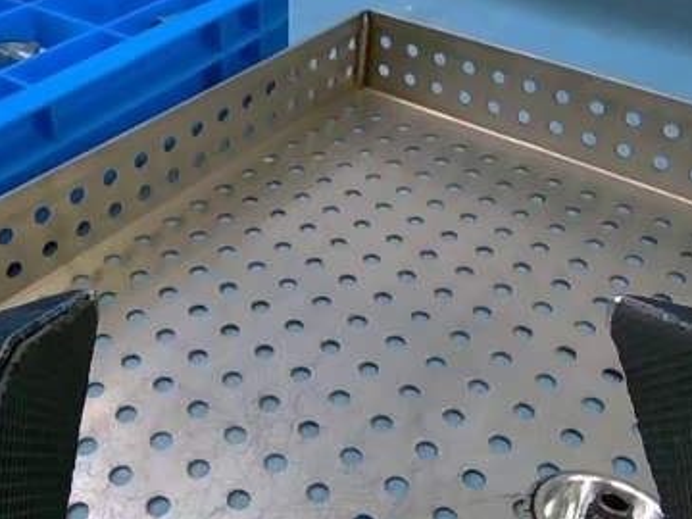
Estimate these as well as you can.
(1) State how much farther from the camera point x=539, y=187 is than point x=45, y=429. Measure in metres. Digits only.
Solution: 0.250
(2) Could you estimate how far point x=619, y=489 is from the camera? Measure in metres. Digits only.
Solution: 0.185
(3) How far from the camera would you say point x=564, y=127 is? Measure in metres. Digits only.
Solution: 0.343
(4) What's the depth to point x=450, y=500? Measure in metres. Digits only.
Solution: 0.206
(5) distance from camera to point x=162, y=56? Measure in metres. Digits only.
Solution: 0.292
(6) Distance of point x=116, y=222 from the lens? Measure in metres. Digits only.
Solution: 0.278
